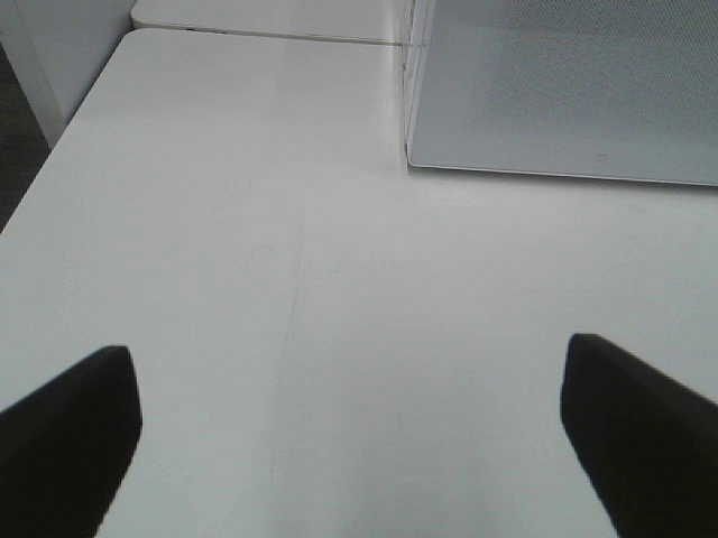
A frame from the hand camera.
(1) Find the bare white table and give the pixel.
Solution: column 224, row 280
